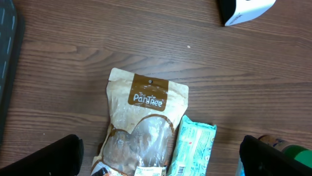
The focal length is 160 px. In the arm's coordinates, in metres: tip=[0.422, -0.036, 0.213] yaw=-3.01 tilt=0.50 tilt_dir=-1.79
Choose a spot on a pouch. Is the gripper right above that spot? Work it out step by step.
Pouch: at (141, 131)
Where the gripper would land: (136, 108)
Gap right in the image ≈ 0.010 m
Gap up in the image ≈ -0.042 m
Image right, in the arm's axes = (cos(yaw), sin(yaw)) = (cos(-3.01), sin(-3.01)) = (-0.991, -0.131)
Image up, in the arm's axes = (-sin(yaw), cos(yaw)) = (0.131, -0.991)
Move = gap right * image right + gap up * image up = 0.010 * (-0.991, -0.131) + (-0.042) * (0.131, -0.991) = (-0.015, 0.040) m
Goal = tip + move = (0.422, -0.036) + (-0.015, 0.040) = (0.407, 0.004) m
Length of the move = sqrt((-0.015)^2 + 0.040^2) = 0.043 m
Lined up (within 0.02 m)? 0.043 >= 0.02, so no
